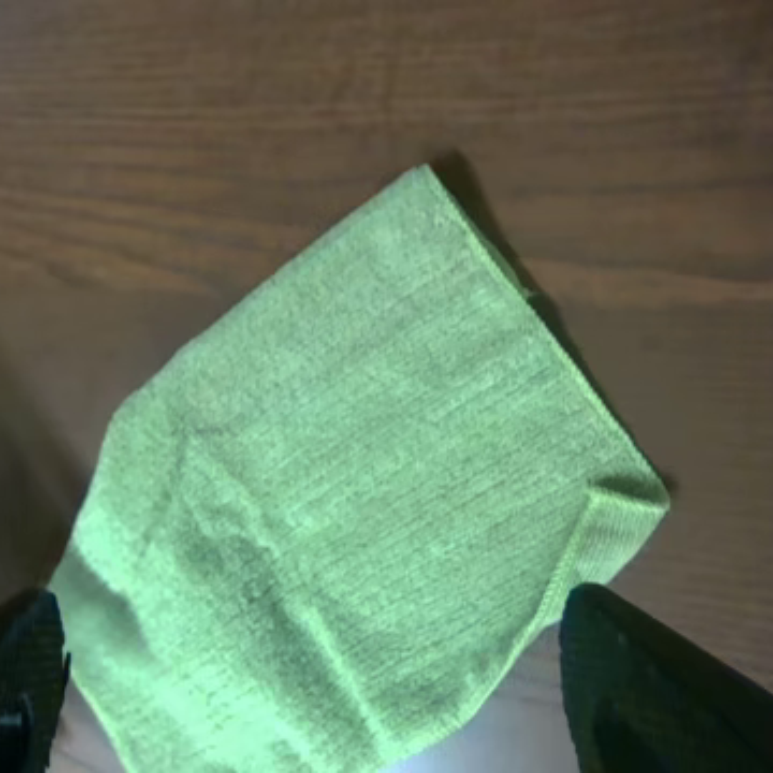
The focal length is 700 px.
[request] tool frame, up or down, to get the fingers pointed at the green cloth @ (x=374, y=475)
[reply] Down
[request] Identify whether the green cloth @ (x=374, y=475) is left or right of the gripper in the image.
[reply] Right
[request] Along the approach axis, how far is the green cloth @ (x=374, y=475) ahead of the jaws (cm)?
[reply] About 19.6 centimetres
